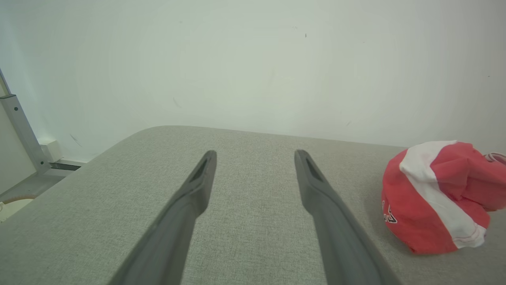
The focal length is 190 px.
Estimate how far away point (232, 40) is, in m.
0.553
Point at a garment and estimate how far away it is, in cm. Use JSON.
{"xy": [445, 184], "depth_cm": 20.7}
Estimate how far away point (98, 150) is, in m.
0.773
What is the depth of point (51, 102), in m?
0.700
